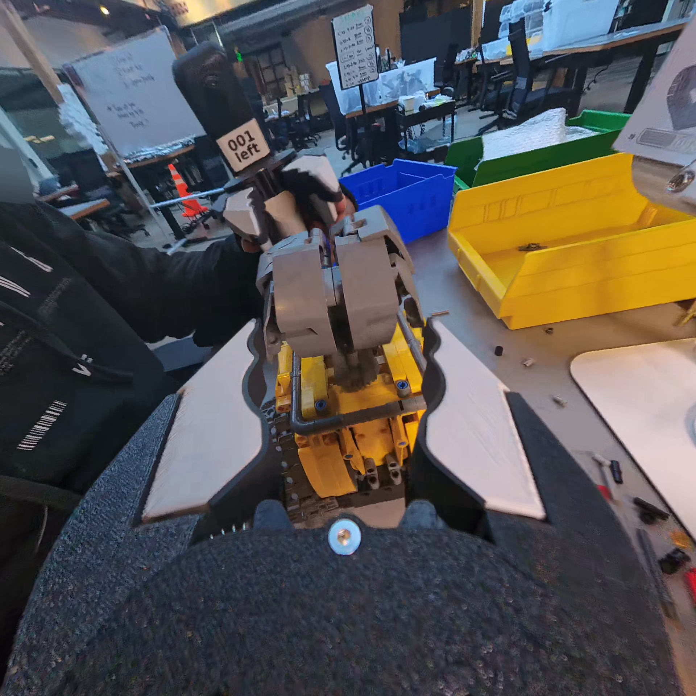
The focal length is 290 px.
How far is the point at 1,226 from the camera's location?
0.890ft

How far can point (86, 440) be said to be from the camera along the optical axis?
273 mm

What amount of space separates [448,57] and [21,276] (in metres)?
6.809

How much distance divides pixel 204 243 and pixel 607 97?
492.0cm

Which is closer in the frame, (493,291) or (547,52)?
(493,291)

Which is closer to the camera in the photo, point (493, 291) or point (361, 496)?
point (361, 496)

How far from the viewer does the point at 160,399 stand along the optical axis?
1.173 feet

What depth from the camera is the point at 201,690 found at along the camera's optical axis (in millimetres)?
37

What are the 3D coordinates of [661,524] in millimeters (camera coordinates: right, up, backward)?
(199, -112, -185)

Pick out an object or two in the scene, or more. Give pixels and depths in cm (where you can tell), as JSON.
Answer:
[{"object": "model", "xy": [339, 395], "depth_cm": 17.8}, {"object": "table", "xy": [508, 376]}, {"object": "white mat", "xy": [640, 414], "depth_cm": 23.5}]

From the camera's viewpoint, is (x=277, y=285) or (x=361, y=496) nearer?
(x=277, y=285)

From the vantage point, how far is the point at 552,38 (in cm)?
279.0

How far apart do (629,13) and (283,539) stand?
23.025ft

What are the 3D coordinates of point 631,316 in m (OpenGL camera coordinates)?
(0.306, 0.034, -0.315)

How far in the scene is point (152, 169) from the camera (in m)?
3.115

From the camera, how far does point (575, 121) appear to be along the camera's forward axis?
63.0cm

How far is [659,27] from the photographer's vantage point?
2.056 m

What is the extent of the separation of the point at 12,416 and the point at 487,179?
2.268ft
